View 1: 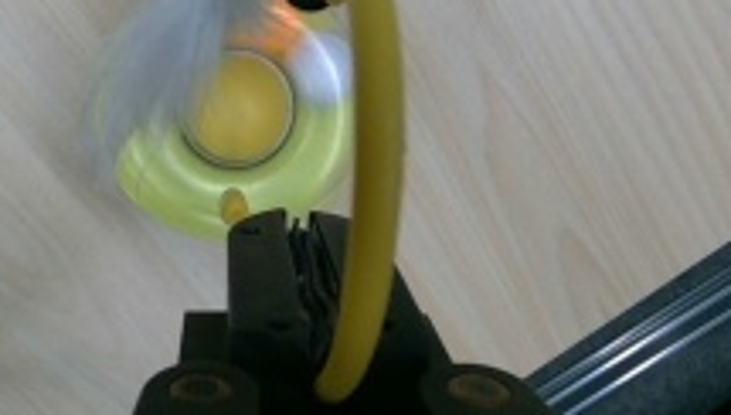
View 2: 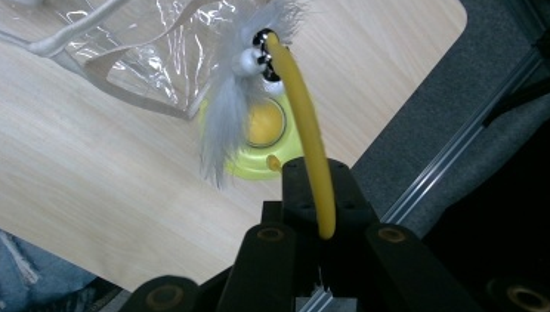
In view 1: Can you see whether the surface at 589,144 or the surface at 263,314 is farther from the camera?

The surface at 589,144

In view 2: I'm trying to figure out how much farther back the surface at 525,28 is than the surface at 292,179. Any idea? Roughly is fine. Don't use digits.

One thousand sixty-three millimetres

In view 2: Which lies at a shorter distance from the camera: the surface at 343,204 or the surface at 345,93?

The surface at 343,204

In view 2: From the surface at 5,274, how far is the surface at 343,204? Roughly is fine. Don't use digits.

Five hundred twenty-seven millimetres

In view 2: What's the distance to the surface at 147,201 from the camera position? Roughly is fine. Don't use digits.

Four hundred twenty-one millimetres

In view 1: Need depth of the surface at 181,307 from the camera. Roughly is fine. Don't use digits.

Three hundred fourteen millimetres

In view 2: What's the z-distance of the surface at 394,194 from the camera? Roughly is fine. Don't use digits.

One thousand two hundred thirty-five millimetres

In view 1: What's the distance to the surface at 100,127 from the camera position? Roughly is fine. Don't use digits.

Two hundred seventy-eight millimetres

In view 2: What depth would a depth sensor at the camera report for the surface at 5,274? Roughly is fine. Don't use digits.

Four hundred twenty-eight millimetres

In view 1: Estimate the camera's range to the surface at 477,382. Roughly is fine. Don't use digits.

Seventy-six millimetres

